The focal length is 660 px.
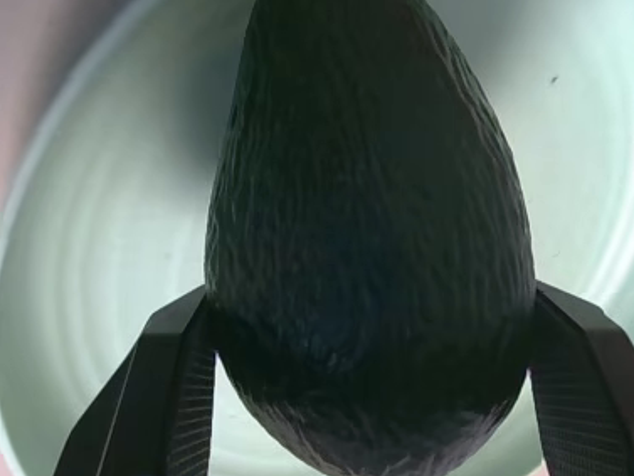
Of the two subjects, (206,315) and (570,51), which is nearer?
(206,315)

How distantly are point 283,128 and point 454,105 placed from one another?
2.5 cm

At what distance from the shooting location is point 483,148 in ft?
0.323

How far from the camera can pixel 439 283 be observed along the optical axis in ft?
0.307

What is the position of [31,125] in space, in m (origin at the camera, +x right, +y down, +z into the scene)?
(-0.050, -0.020, 0.115)

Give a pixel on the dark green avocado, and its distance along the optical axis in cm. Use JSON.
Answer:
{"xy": [369, 216], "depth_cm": 9.3}

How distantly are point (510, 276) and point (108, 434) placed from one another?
61mm

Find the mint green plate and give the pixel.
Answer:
(110, 268)

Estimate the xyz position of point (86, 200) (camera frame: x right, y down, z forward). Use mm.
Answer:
(-44, -7, 127)

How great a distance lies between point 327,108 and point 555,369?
0.055 m

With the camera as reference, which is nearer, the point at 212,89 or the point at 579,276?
the point at 212,89

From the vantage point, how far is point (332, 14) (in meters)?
0.097

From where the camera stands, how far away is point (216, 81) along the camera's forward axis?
130 mm

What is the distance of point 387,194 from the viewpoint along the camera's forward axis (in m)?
0.093

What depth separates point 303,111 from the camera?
96 mm

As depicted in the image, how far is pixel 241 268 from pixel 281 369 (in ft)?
0.055

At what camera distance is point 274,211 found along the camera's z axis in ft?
0.319

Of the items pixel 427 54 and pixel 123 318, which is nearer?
pixel 427 54

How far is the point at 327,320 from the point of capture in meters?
0.096
